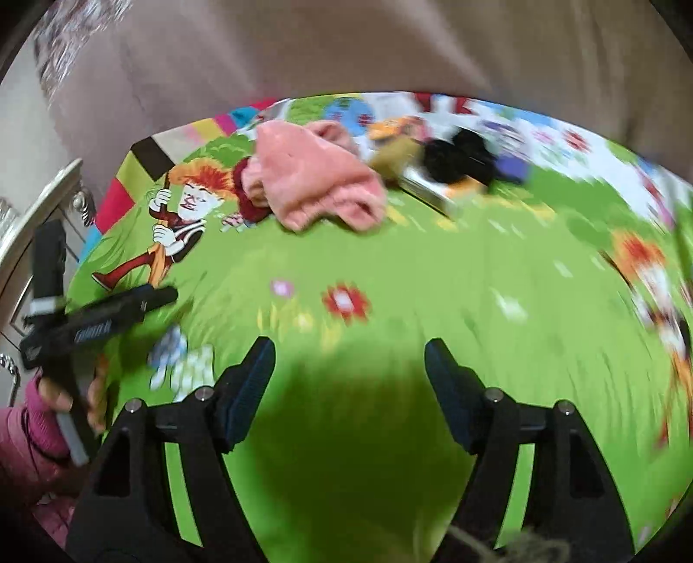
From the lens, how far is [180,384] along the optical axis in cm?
17.0

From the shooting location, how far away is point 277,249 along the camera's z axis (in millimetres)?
258

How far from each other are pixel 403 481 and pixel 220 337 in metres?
0.174

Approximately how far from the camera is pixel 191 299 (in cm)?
23.3

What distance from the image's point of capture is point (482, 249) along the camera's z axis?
8.46 inches

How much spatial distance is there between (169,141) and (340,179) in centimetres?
31.2

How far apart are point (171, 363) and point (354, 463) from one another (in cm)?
17.5

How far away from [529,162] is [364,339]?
0.338m

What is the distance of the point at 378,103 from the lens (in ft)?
1.282

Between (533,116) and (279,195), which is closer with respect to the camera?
(279,195)

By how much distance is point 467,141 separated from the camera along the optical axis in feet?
0.758

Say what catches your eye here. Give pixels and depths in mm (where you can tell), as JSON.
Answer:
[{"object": "green cartoon mat", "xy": [433, 269], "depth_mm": 210}, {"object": "silver-trimmed cabinet", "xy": [39, 217]}, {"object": "pink fuzzy garment", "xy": [312, 182], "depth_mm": 241}, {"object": "pink sleeve", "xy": [26, 438]}]

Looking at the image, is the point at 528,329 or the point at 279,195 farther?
the point at 279,195

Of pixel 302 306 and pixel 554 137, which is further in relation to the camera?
pixel 554 137

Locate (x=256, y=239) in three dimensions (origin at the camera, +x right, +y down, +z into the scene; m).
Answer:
(-0.103, -0.033, 0.276)

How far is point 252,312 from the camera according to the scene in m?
0.211

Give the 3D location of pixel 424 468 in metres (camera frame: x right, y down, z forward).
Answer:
(0.042, 0.113, 0.115)

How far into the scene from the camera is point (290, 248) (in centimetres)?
25.6
